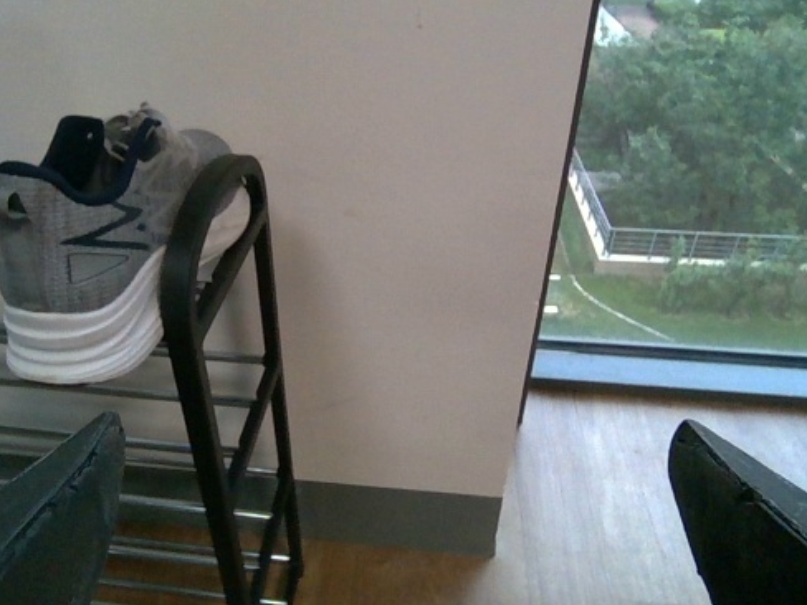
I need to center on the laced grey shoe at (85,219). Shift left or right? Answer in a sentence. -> For alignment with the laced grey shoe at (85,219), the direction of travel is left.
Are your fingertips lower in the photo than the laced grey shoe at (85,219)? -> Yes.
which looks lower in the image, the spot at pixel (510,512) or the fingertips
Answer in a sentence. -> The spot at pixel (510,512) is lower in the image.
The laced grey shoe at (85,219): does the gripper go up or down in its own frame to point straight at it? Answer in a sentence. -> For pointing at the laced grey shoe at (85,219), the required vertical shift in the tool frame is down.
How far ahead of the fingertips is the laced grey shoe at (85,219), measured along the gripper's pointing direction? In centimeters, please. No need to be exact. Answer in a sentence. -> Depth-wise, along the approach, the laced grey shoe at (85,219) lies in front of the fingers by 24 centimetres.
